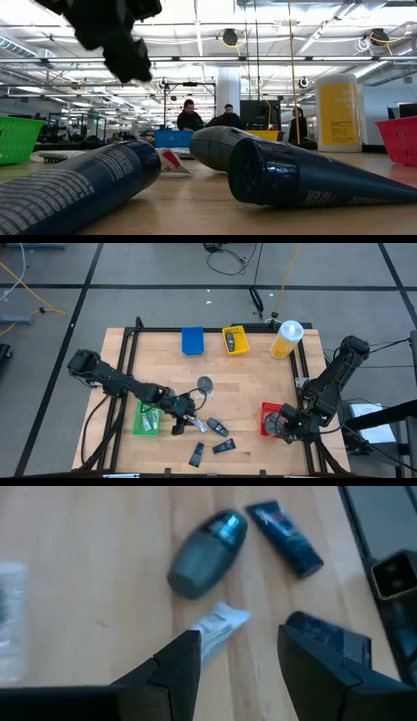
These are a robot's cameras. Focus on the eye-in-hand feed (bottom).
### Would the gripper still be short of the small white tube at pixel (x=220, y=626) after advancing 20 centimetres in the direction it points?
No

